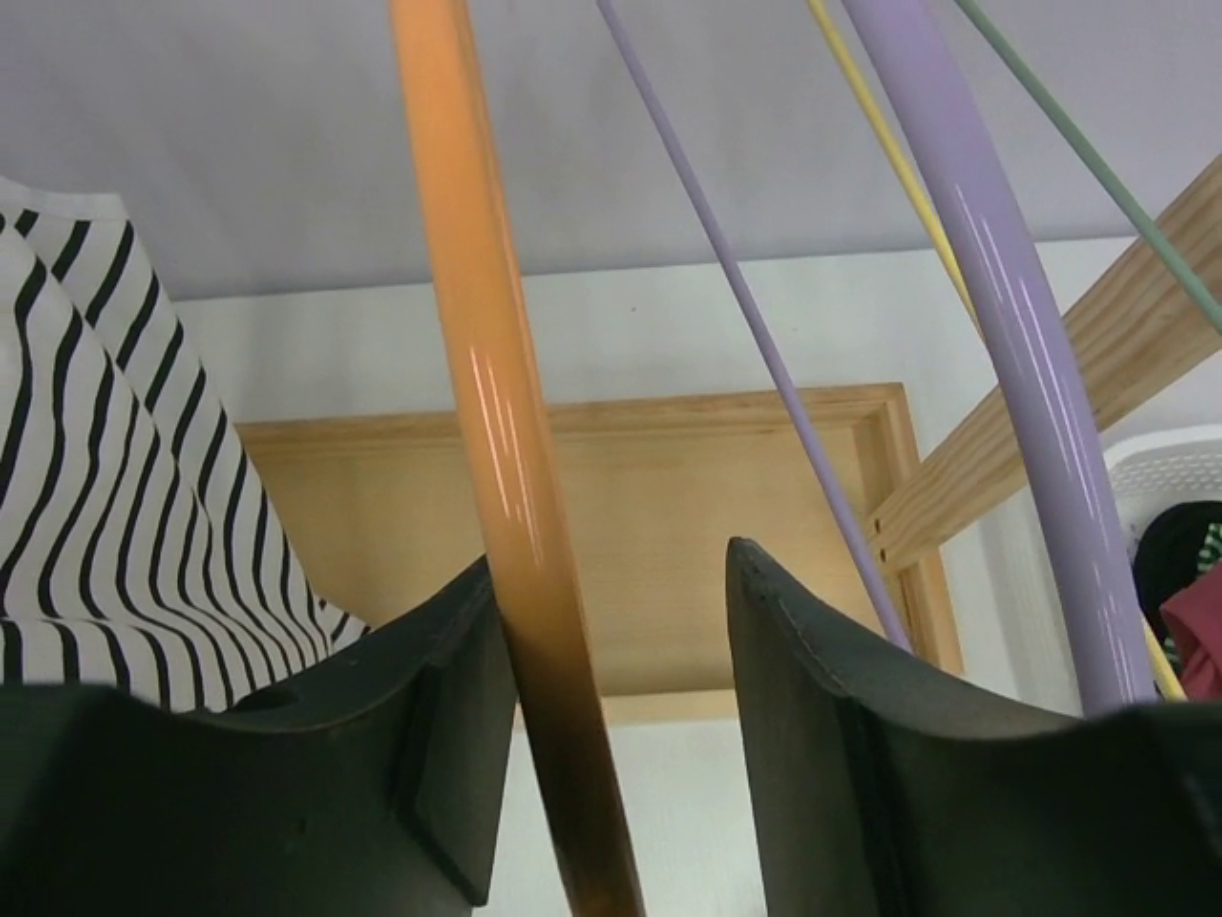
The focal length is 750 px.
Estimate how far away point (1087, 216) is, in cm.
66.9
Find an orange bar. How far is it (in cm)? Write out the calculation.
Pixel: (478, 281)
Opposite edges: (470, 466), (553, 450)
Size in the image = √((553 - 470)² + (466 - 450)²) = 85 px
Actual size ≈ 1.3 cm
Depth = focal length × actual size / size in the image = 750 × 1.3 / 85 = 11.5 cm
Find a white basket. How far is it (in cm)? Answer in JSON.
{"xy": [1156, 469], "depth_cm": 53.9}
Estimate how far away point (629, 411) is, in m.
0.583
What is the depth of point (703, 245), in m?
0.672
